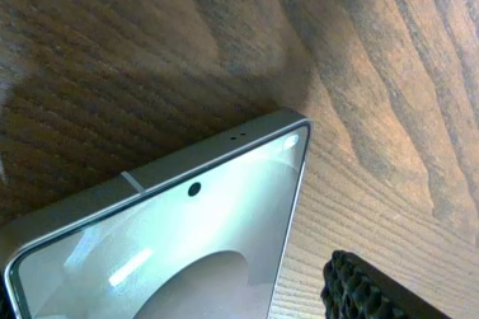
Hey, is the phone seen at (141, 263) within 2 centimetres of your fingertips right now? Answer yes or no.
yes

